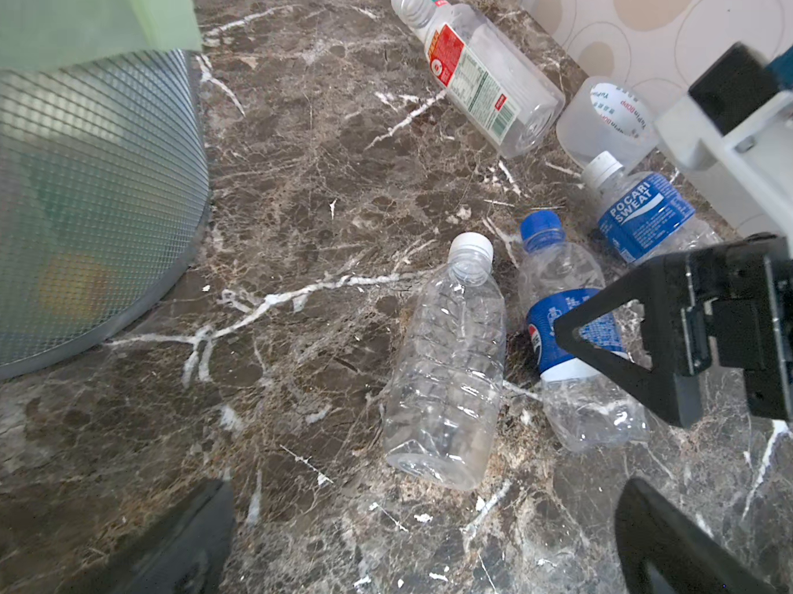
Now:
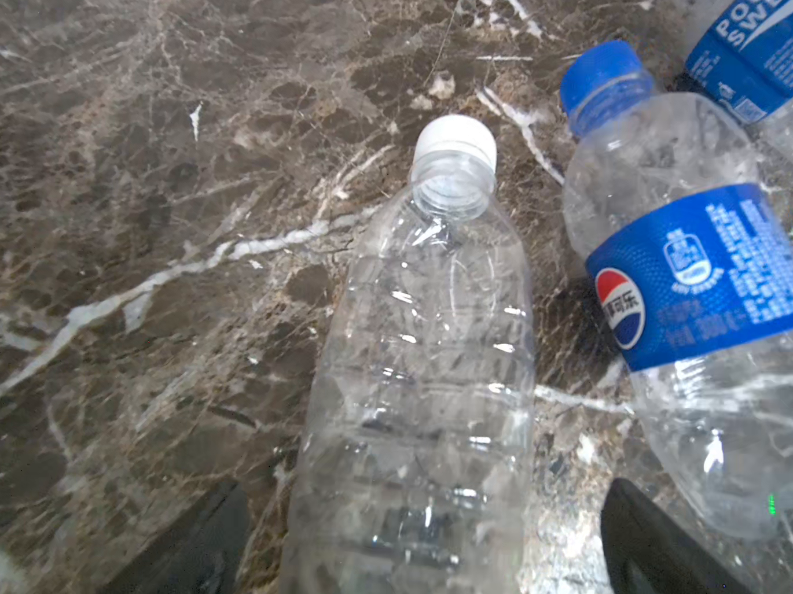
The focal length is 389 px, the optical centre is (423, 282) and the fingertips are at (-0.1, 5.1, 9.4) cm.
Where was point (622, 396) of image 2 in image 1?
[546, 393]
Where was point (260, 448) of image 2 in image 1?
[359, 383]
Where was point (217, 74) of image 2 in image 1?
[345, 185]
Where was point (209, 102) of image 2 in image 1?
[340, 199]
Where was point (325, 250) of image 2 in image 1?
[396, 289]
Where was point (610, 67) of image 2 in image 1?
[546, 223]
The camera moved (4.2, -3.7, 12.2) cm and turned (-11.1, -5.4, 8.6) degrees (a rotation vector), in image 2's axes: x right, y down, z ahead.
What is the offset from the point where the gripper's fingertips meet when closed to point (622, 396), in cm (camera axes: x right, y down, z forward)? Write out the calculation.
In image 1: (546, 393)
Lens distortion: small
With the camera's turn undone = (546, 393) rotated by (11.1, 5.4, -8.6) degrees = (593, 295)
Disparity in y = 295 - 396 = -101 px
Pixels from centre = 295 - 282 = 13 px
Depth = (focal length · move down - pixels from centre · move ahead) / disparity = (389 · (-3.7) - 13 · 12.2) / (-101) = (-1439.3 - 158.6) / (-101) = -1597.9 / (-101) = 15.8 cm
Right of the camera ≈ 8.1 cm
Down from the camera ≈ 4.3 cm
Offset = (right, down, depth) - fingertips = (8.1, 4.3, 15.8) - (-0.1, 5.1, 9.4) = (8.2, -0.8, 6.4) cm
Between the fingers? no
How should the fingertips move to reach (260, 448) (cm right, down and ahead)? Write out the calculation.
In image 1: (359, 383)
Lens distortion: small
With the camera's turn undone = (359, 383) rotated by (11.1, 5.4, -8.6) degrees = (407, 310)
Disparity in x = 407 - 260 = 147 px
Pixels from centre = 407 - 423 = -16 px
Depth = (focal length · move right - pixels from centre · move ahead) / disparity = (389 · 4.2 - (-16) · 12.2) / 147 = (1633.8 - (-195.2)) / 147 = 1829 / 147 = 12.4 cm
Right of the camera ≈ -5.2 cm
Down from the camera ≈ 4.9 cm
Offset = (right, down, depth) - fingertips = (-5.2, 4.9, 12.4) - (-0.1, 5.1, 9.4) = (-5.1, -0.2, 3.0) cm
Between the fingers? no
